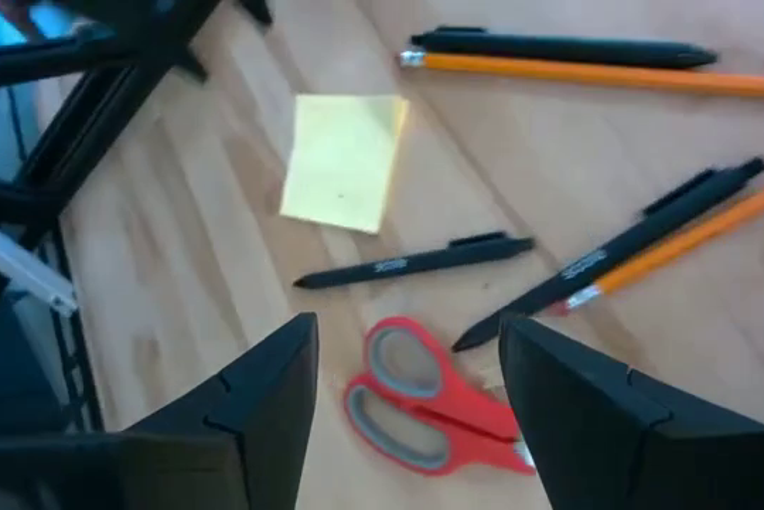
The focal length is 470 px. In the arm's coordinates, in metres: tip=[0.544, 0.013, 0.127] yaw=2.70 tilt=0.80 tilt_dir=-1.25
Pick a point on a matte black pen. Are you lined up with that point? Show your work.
Matte black pen: pixel (712, 186)
Spot straight below the gripper: (559, 339)
Gap right in the picture ≈ 0.063 m
Gap up in the picture ≈ 0.057 m
Picture right, in the arm's axes = (cos(yaw), sin(yaw)) = (cos(2.70), sin(2.70)) = (-0.904, 0.427)
Picture up, in the arm's axes = (-sin(yaw), cos(yaw)) = (-0.427, -0.904)
Move = gap right × picture right + gap up × picture up = 0.063 × (-0.904, 0.427) + 0.057 × (-0.427, -0.904) = (-0.081, -0.025) m
Target = tip + move = (0.544, 0.013) + (-0.081, -0.025) = (0.463, -0.012) m
Distance to move = √((-0.081)² + (-0.025)²) = 0.085 m
Lined up (within 0.02 m)? 0.085 ≥ 0.02, so no
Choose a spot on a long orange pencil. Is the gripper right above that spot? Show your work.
Long orange pencil: pixel (652, 261)
Spot straight below the gripper: (559, 339)
Gap right in the picture ≈ 0.040 m
Gap up in the picture ≈ 0.031 m
Picture right, in the arm's axes = (cos(yaw), sin(yaw)) = (cos(2.70), sin(2.70)) = (-0.904, 0.427)
Picture up, in the arm's axes = (-sin(yaw), cos(yaw)) = (-0.427, -0.904)
Move = gap right × picture right + gap up × picture up = 0.040 × (-0.904, 0.427) + 0.031 × (-0.427, -0.904) = (-0.049, -0.011) m
Target = tip + move = (0.544, 0.013) + (-0.049, -0.011) = (0.495, 0.002) m
Distance to move = √((-0.049)² + (-0.011)²) = 0.050 m
Lined up (within 0.02 m)? 0.050 ≥ 0.02, so no
